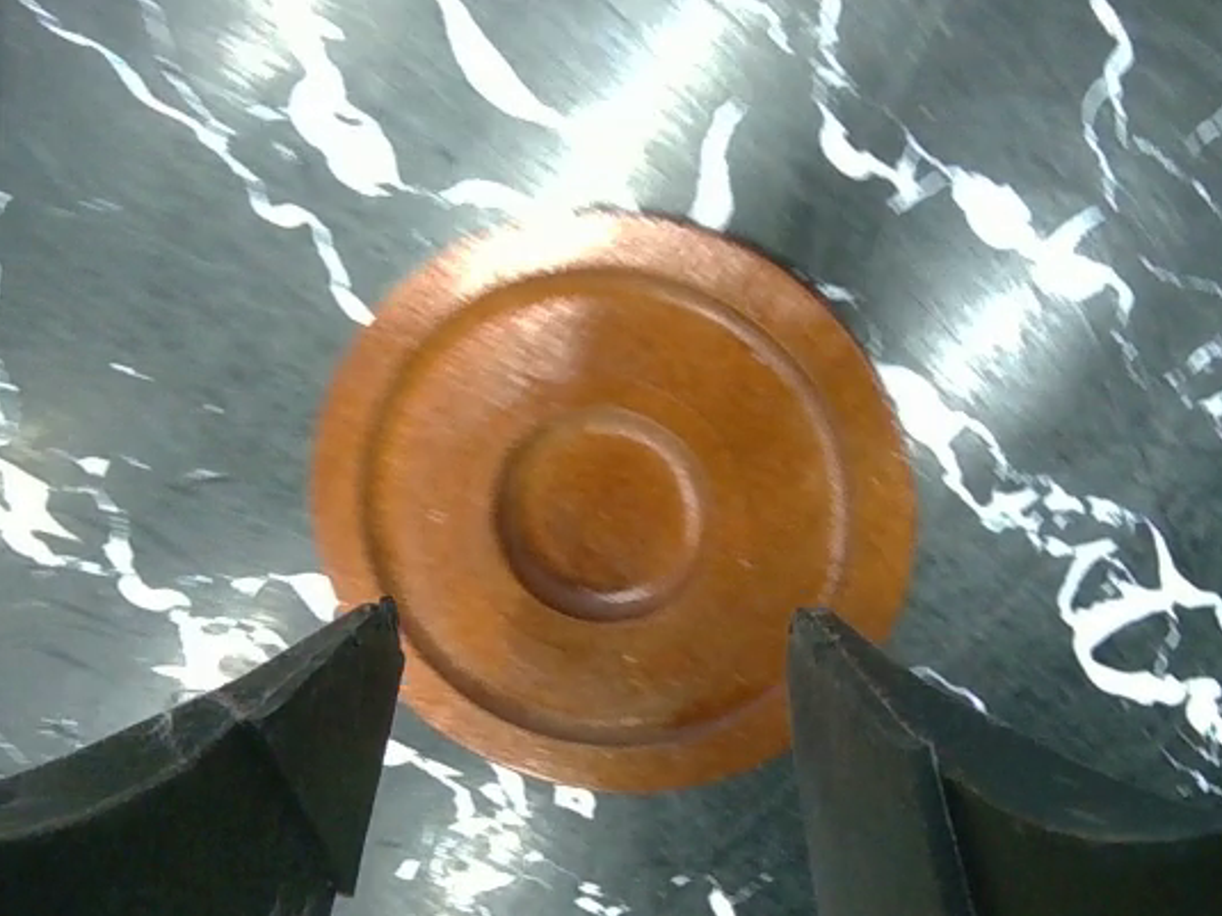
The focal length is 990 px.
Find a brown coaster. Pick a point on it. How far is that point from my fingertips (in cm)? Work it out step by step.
Where the fingertips would meet: pixel (584, 630), depth ≈ 14.9 cm
Brown coaster: pixel (611, 473), depth ≈ 18.1 cm
Ahead = object depth − fingertip depth = 18.1 − 14.9 = 3.2 cm
Right of the fingertips ≈ 0.3 cm
Down from the fingertips ≈ -2.5 cm
Distance = √(ahead² + right² + down²) = √(3.2² + 0.3² + (-2.5)²) = 4.1 cm
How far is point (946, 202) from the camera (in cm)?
16.3
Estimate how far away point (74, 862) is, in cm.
6.3
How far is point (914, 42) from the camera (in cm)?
15.5
